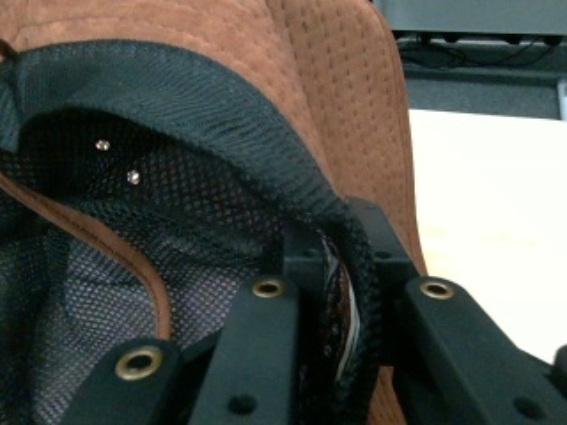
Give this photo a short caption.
Gripper holding a hat's edge
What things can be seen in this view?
A brown textured hat with a dark mesh lining, black gripper fingers with brass-coloured rings, a white surface and some dark cables.
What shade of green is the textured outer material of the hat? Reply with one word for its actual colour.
Brown
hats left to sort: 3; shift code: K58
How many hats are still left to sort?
There are 3 hats left to sort.
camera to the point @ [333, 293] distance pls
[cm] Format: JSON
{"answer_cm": 8.1}
